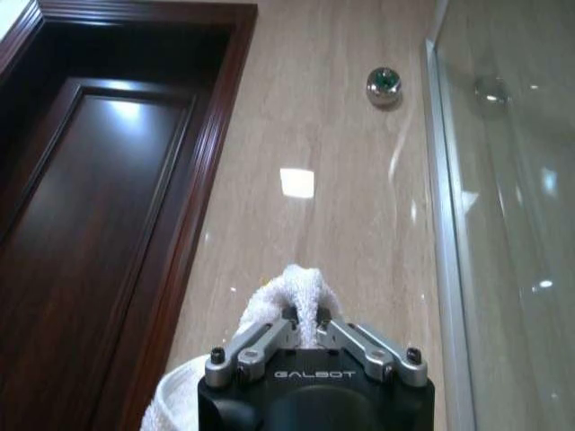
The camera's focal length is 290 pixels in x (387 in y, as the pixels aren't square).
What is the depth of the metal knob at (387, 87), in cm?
75.1
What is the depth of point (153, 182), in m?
0.835
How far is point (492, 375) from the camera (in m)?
0.459
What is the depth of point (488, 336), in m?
0.478
